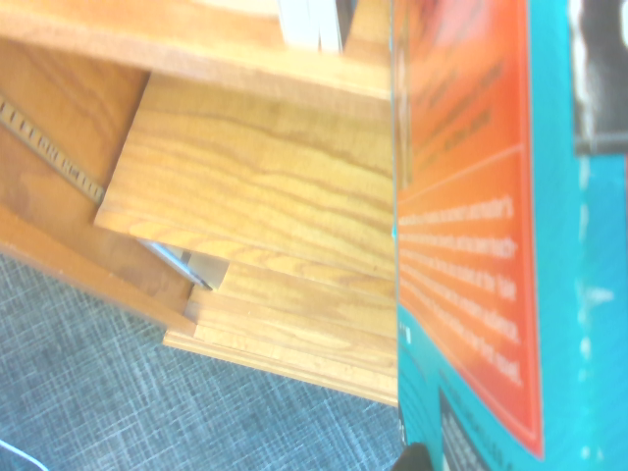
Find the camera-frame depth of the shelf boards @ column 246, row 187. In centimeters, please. 50.5 centimeters
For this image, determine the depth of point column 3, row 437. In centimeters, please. 87.0 centimeters
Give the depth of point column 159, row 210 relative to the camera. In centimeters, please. 50.2 centimeters
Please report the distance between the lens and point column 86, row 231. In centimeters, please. 50.1 centimeters
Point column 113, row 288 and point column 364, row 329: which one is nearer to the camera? point column 113, row 288
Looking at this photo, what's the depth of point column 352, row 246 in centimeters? 48.8 centimeters
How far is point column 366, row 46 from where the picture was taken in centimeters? 18.8 centimeters
